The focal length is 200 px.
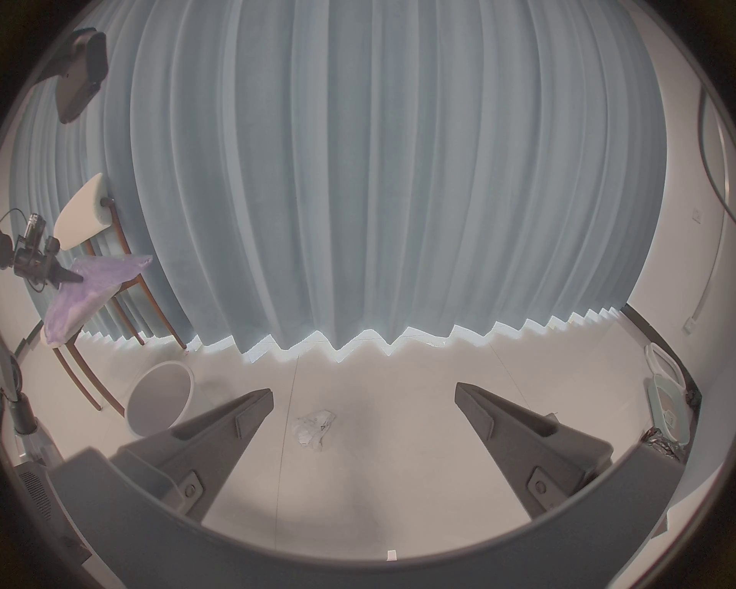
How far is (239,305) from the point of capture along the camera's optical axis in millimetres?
617

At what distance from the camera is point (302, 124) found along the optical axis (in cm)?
36.2

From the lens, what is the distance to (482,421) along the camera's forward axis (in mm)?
72

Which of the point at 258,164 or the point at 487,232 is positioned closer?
the point at 258,164

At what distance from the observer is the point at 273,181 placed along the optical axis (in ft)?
1.436

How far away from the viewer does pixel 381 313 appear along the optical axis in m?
0.710

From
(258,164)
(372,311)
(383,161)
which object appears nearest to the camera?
(258,164)

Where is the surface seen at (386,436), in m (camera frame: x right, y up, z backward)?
(0.054, -0.396, -0.488)

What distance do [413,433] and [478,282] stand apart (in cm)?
54.0

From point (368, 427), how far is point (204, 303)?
72.9cm

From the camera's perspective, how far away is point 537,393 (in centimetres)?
53.4

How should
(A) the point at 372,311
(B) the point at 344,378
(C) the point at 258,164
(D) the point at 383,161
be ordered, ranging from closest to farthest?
(C) the point at 258,164
(D) the point at 383,161
(B) the point at 344,378
(A) the point at 372,311

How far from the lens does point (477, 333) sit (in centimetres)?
75.8

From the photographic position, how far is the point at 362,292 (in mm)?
688

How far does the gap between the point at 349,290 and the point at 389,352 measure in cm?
28.9

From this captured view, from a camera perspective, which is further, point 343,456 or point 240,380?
point 240,380

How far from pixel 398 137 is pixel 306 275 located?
1.583 ft

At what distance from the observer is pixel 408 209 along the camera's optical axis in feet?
1.524

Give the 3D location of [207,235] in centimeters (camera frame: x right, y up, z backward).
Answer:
(-45.1, 16.8, -45.4)

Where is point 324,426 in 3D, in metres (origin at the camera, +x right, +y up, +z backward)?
(-0.114, -0.350, -0.466)

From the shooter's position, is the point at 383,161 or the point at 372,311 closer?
the point at 383,161

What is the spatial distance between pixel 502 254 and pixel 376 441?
69.5cm

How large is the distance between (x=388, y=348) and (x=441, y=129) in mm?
731
